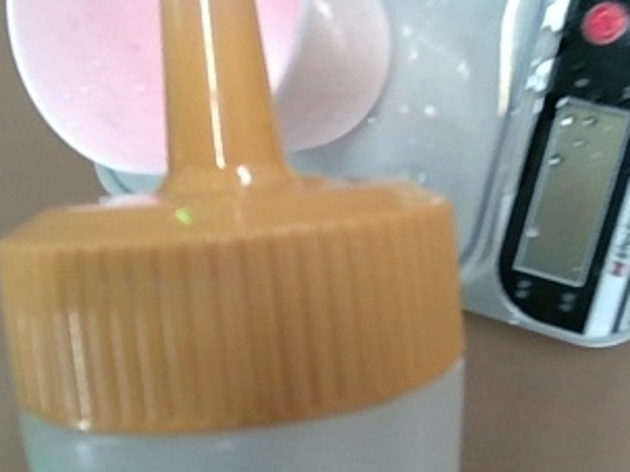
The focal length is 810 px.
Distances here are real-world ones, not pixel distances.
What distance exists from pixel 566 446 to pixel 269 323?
22.1 cm

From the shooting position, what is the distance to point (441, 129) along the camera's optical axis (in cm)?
24.4

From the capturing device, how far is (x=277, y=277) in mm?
76

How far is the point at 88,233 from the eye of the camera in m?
0.080

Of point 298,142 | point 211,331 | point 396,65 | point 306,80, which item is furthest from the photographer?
point 396,65

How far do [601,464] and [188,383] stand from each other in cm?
22.5

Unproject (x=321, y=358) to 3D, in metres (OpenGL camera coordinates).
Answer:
(0.001, -0.012, -0.078)

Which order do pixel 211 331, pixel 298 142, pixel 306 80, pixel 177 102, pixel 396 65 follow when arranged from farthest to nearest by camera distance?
pixel 396 65 > pixel 298 142 > pixel 306 80 > pixel 177 102 > pixel 211 331

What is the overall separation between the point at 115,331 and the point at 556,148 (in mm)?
194

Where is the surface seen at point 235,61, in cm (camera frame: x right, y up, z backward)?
(-1.0, 2.1, -10.2)

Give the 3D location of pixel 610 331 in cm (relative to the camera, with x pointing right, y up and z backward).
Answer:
(9.1, -2.9, -24.1)

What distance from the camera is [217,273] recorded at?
0.248 feet

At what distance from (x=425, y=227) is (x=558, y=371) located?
10.5 centimetres

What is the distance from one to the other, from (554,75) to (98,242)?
0.196 meters

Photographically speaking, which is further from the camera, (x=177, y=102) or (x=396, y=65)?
(x=396, y=65)

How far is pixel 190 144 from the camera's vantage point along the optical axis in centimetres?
10.0

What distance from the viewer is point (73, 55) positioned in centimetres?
20.8

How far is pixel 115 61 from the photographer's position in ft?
0.716

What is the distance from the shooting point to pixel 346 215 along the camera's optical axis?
0.081 m

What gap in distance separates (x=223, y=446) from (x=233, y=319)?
0.013 meters

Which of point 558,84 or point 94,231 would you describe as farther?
point 558,84

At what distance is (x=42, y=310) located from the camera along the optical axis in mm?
82
